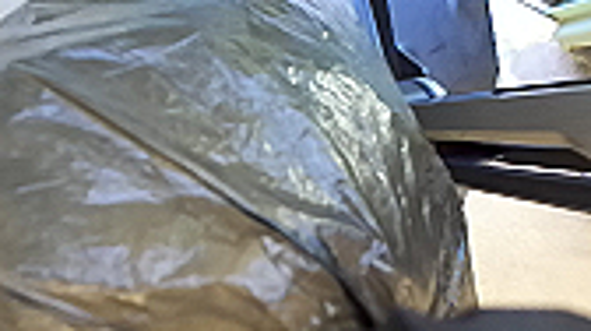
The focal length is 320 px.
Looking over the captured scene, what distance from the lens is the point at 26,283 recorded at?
0.09 meters

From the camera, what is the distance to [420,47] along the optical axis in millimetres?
512

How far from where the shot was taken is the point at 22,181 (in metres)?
0.10

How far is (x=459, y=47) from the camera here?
54.8 cm

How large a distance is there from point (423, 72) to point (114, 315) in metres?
0.51

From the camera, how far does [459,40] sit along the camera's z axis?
549mm

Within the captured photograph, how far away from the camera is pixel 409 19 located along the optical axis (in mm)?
507

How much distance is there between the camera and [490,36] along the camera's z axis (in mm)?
579

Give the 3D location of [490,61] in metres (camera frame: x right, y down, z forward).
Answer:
(0.356, -0.190, 0.582)

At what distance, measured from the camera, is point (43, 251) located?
89 millimetres

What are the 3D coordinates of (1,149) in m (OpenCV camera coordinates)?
(-0.095, -0.005, 0.104)

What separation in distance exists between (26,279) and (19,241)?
11mm

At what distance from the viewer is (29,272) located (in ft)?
0.28

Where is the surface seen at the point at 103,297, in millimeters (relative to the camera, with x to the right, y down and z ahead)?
(-53, 37, 88)
